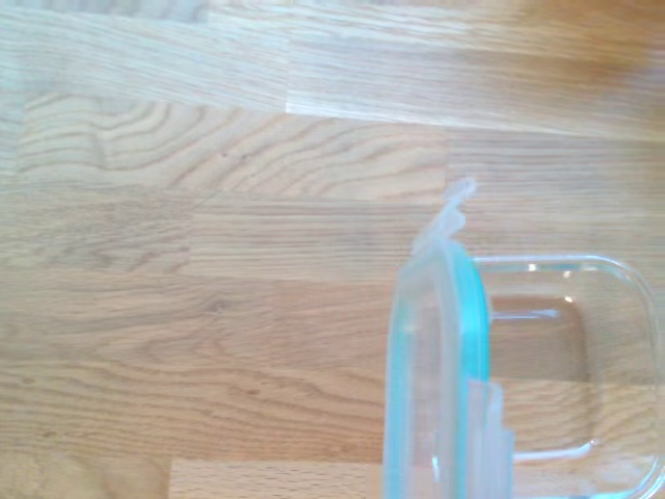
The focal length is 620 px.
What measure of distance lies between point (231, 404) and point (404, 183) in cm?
16.6

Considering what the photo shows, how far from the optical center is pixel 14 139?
36.1cm

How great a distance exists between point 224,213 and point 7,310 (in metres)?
0.13

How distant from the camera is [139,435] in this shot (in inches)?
13.62

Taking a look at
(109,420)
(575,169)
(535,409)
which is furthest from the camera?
(575,169)

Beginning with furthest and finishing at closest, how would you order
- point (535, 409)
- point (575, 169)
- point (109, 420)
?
1. point (575, 169)
2. point (535, 409)
3. point (109, 420)

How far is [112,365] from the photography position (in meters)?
0.35

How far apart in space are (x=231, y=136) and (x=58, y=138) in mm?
98

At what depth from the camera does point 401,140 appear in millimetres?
386

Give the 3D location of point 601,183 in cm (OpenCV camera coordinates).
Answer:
(16.4, -4.4, 39.6)

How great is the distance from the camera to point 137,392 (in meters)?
0.35

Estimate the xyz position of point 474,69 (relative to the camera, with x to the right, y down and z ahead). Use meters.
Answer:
(0.084, -0.117, 0.397)

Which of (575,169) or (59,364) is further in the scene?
(575,169)

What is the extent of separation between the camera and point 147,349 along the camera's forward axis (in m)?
0.35

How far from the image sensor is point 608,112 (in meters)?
0.40

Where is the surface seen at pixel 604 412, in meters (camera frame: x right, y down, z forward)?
(0.157, 0.095, 0.375)

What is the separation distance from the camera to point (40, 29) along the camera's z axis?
0.37 meters

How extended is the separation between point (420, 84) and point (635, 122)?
5.57 inches

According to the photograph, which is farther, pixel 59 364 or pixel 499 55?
pixel 499 55

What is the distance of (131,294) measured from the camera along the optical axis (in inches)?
14.00

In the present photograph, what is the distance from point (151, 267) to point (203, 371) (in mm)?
67

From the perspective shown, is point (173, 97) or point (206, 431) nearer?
point (206, 431)

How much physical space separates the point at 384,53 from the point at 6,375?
0.948 feet
